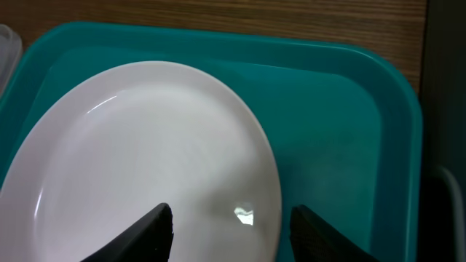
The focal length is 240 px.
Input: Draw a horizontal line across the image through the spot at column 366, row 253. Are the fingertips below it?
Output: no
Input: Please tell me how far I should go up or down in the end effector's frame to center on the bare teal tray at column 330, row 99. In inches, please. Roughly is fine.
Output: 1 up
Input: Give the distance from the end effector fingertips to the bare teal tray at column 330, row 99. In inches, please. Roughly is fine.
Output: 4
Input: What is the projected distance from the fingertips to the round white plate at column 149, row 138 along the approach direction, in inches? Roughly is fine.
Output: 3
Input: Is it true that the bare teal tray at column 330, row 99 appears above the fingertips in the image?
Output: yes
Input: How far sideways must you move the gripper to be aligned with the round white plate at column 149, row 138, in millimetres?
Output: 58 to the left
